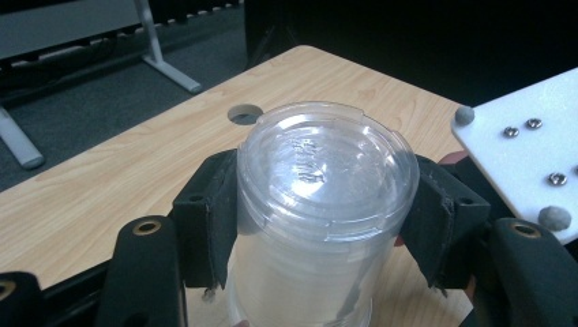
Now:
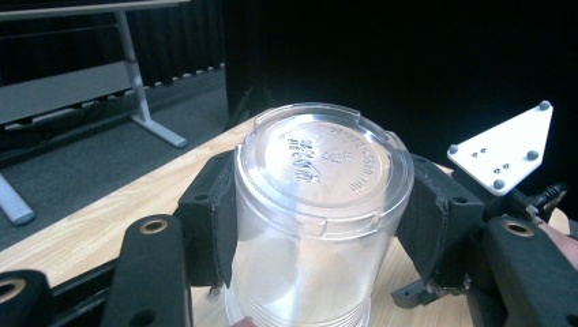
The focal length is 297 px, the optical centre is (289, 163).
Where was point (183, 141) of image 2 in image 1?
[197, 85]
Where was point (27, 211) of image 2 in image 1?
[36, 155]
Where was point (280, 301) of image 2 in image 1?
moved
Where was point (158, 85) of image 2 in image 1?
[171, 22]
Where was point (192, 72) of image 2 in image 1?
[209, 9]
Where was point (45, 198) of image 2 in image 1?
[55, 142]
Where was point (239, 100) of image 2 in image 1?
[259, 41]
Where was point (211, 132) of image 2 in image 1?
[228, 76]
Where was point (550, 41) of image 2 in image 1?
out of view
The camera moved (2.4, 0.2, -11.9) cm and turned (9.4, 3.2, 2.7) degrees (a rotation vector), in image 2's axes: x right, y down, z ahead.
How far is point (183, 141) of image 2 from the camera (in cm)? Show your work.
In image 1: (197, 85)
Lens distortion: small
With the camera's turn undone = (197, 85) rotated by (-9.4, -3.2, -2.7) degrees = (179, 139)
Shift in x = 179 - 183 = -4 px, too small to triangulate
Depth ≈ 162.3 cm
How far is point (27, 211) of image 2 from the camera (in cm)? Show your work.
In image 1: (36, 155)
Lens distortion: small
With the camera's turn undone = (36, 155) rotated by (-9.4, -3.2, -2.7) degrees = (3, 218)
Shift in x = 3 - 27 = -24 px
Pixels from centre = 3 - 289 = -286 px
Depth = (focal length * move right - pixels from centre * move ahead) / shift = (297 * 2.4 - (-286) * (-11.9)) / (-24) = (712.8 - 3403.4) / (-24) = -2690.6 / (-24) = 112.1 cm
